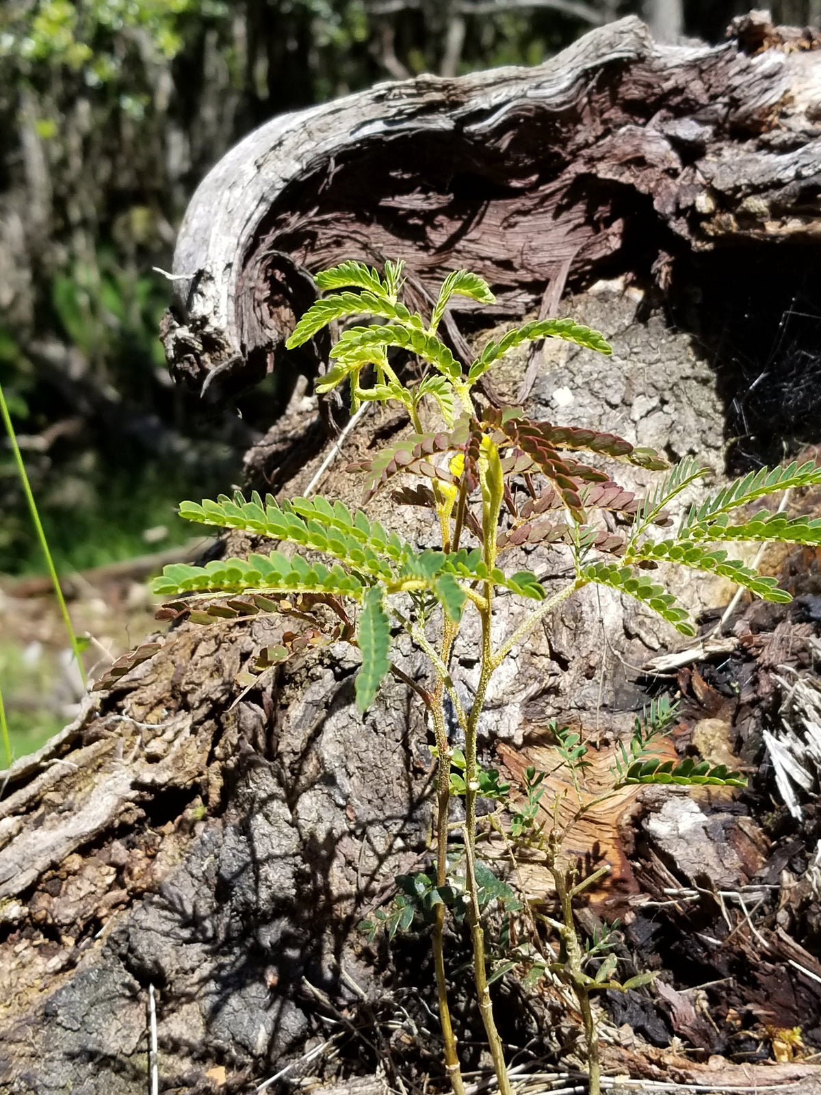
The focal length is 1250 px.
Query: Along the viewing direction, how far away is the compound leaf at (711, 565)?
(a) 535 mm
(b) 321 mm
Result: (b)
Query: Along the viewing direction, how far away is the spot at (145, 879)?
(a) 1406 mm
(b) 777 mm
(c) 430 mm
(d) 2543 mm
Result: (c)
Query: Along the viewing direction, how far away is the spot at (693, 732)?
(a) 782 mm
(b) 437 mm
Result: (b)
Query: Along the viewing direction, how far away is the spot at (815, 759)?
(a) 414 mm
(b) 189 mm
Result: (a)
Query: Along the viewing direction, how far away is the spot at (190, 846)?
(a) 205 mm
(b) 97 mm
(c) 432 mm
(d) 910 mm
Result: (c)
